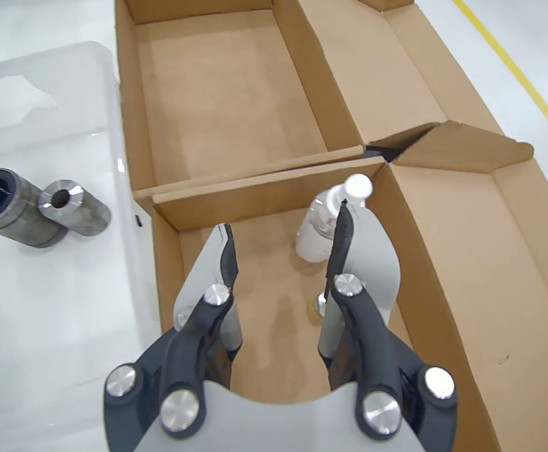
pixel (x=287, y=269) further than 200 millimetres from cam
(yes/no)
Yes
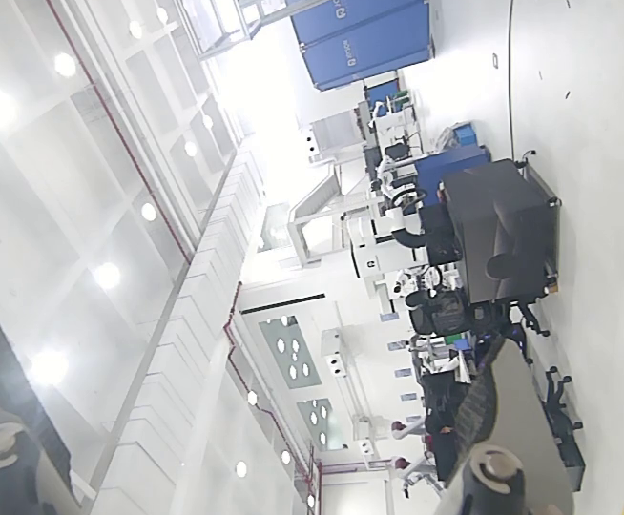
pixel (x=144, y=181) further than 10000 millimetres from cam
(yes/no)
No
